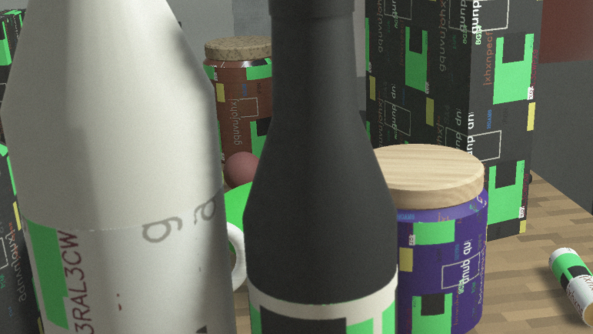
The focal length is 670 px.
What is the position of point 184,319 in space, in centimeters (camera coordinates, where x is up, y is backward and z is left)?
(-5.6, -24.6, 4.1)

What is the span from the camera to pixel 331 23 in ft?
0.729

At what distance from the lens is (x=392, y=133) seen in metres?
0.599

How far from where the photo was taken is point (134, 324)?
0.238 meters

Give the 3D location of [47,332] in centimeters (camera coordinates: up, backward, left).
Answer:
(-6.3, -25.6, 9.5)

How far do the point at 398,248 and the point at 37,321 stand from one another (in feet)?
0.750

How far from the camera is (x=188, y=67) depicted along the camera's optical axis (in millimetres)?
234

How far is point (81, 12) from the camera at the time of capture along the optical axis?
0.215 m

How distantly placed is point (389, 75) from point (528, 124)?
132 mm

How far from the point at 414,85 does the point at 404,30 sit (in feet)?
0.150

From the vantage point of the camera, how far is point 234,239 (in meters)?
0.425

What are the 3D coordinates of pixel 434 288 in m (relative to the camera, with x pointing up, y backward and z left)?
(-0.070, -0.385, -0.080)

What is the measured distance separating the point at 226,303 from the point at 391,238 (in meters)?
0.071

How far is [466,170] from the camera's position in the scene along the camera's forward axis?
0.389m

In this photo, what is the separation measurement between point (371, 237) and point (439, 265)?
0.519 feet

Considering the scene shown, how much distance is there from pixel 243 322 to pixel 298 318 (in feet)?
0.676

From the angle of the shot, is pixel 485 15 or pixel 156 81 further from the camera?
pixel 485 15

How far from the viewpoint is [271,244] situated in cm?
23.7

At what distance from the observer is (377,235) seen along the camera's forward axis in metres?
0.238
